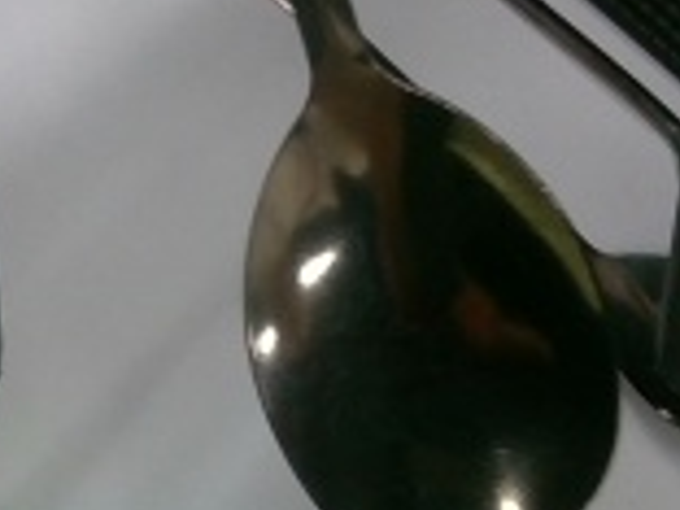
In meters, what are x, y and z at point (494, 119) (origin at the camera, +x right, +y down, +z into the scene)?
(0.032, -0.029, 0.204)

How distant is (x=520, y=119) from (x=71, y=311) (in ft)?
0.336

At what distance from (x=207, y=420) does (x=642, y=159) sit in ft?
0.364

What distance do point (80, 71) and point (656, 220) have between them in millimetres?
123

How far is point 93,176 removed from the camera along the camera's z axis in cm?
17.4

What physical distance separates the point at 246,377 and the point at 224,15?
7.5 centimetres

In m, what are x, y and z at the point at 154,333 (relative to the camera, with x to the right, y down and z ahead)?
(-0.033, 0.014, 0.169)

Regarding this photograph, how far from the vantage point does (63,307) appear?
0.165m

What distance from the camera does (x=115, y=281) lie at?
0.555ft

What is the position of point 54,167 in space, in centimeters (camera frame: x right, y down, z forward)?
(-5.4, -1.6, 17.2)

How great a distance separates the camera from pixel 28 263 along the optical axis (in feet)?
0.542

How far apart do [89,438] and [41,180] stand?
47mm

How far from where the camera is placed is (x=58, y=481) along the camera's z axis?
0.514 ft

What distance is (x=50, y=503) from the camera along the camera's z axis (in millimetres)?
156

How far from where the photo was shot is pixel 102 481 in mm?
159

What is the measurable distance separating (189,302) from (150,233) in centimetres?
1.5

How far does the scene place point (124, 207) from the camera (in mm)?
174

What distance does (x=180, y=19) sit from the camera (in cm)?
18.9
